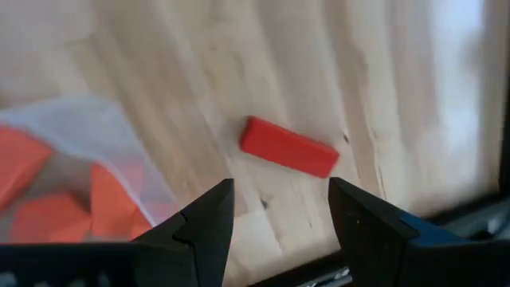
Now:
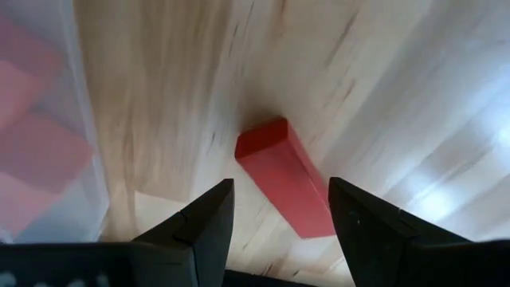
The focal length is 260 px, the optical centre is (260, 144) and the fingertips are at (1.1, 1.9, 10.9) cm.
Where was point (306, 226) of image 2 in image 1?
[317, 166]
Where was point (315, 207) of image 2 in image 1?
[315, 154]
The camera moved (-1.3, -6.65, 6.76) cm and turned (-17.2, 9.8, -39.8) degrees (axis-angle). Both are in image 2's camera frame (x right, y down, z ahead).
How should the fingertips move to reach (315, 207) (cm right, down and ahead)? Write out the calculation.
In image 1: (315, 154)
Lens distortion: small
Without the rotation = (315, 154) rotated by (17.2, -9.8, 39.8) degrees = (281, 100)
Disparity in y = 100 − 207 = -107 px
Pixels from centre = 100 − 144 = -44 px
Depth = (focal length × move down − pixels from centre × move ahead) ÷ disparity = (260 × (-6.65) − (-44) × 6.76) ÷ (-107) = (-1729 − (-297.44)) ÷ (-107) = -1431.56 ÷ (-107) = 13.4 cm
Right of the camera = (x − centre x) × depth ÷ focal length = (315 − 260) × 13.4 ÷ 260 = 2.8 cm
Down from the camera = (y − centre y) × depth ÷ focal length = (207 − 144) × 13.4 ÷ 260 = 3.2 cm
Offset = (right, down, depth) − fingertips = (2.8, 3.2, 13.4) − (1.1, 1.9, 10.9) = (1.7, 1.3, 2.5) cm
Between the fingers? no
